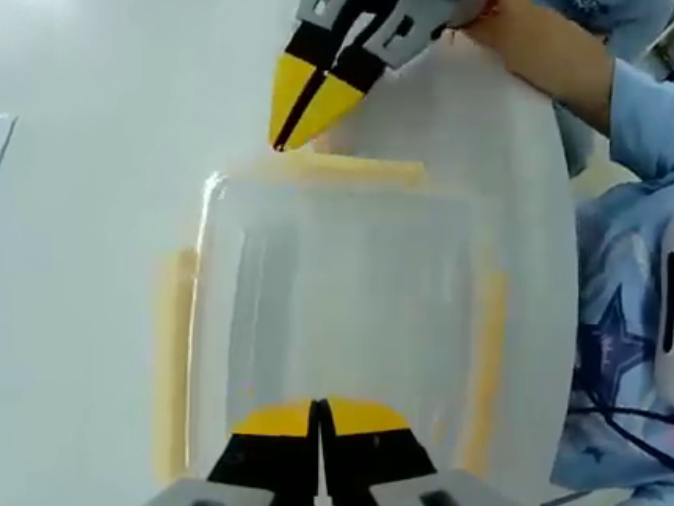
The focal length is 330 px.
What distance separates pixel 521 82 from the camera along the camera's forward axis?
0.255m

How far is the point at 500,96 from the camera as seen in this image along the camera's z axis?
0.812ft

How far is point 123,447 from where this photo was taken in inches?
6.82

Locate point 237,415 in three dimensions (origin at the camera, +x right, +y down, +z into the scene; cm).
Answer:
(-6.2, 10.5, 18.8)

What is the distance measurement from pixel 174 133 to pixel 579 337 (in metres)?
0.414

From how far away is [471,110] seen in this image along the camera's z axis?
0.240 meters

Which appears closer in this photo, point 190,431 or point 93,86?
point 190,431

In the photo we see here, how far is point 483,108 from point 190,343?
0.288 meters

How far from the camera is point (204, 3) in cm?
24.3

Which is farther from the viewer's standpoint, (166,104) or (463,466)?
(166,104)

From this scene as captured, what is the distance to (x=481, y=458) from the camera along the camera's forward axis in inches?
7.66

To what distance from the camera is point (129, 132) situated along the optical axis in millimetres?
213

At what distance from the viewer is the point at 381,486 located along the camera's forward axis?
5.6 cm

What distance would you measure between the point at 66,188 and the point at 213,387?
0.200 meters

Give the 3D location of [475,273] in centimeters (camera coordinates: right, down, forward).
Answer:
(9.7, 1.4, 21.7)

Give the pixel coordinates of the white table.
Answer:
(69, 184)

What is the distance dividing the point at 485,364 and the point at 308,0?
0.824 ft

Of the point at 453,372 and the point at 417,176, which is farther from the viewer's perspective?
the point at 417,176
